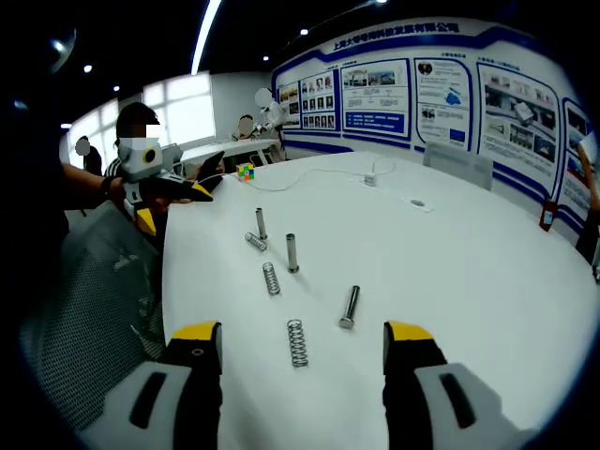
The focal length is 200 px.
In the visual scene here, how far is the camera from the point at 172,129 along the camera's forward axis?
3173 millimetres

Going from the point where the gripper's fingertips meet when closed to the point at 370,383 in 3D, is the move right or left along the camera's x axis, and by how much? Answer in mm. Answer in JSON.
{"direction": "right", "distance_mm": 58}

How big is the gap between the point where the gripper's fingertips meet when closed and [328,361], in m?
0.08

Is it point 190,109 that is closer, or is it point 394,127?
point 394,127

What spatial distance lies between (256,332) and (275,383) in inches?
2.54

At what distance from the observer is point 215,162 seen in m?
0.64

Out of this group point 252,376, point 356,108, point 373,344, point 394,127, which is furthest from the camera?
point 356,108

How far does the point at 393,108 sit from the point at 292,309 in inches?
98.39

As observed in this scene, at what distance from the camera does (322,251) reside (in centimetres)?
31.3

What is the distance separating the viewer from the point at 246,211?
0.46m

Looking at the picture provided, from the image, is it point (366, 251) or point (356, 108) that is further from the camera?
point (356, 108)

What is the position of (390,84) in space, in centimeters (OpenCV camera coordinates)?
(103.5, -174.5, 170.3)

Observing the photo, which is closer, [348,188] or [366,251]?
[366,251]

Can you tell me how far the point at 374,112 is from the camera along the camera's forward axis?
2.09 metres

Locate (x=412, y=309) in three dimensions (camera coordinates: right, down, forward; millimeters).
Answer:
(134, 96, 201)

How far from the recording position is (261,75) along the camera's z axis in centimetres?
360.9

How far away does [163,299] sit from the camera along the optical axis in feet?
0.74

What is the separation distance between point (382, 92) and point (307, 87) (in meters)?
1.65

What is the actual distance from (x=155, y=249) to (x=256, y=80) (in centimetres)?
499.1

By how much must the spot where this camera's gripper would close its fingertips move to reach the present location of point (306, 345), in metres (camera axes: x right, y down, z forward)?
(-0.001, 0.055, 0.053)

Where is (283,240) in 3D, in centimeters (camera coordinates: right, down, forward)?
(-3.5, 1.6, 34.6)

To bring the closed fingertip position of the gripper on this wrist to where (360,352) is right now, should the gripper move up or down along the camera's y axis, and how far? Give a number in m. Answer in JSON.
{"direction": "down", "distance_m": 0.061}

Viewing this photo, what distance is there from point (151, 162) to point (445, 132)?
2294mm

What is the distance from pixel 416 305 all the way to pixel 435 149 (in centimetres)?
101.1

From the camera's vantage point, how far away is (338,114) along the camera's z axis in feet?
8.61

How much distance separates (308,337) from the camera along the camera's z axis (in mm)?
188

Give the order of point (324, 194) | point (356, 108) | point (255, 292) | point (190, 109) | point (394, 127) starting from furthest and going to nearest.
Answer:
point (190, 109), point (356, 108), point (394, 127), point (324, 194), point (255, 292)
